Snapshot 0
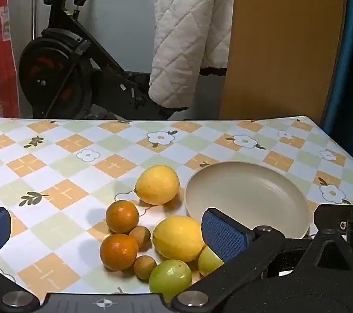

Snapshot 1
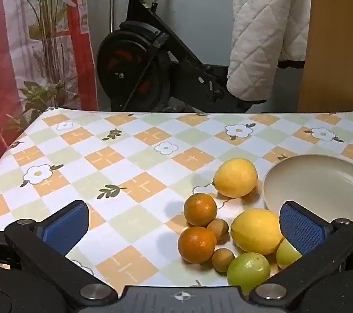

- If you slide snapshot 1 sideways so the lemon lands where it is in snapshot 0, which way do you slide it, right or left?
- left
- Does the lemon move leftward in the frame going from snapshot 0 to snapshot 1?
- no
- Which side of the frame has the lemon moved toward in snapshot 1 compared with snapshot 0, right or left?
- right
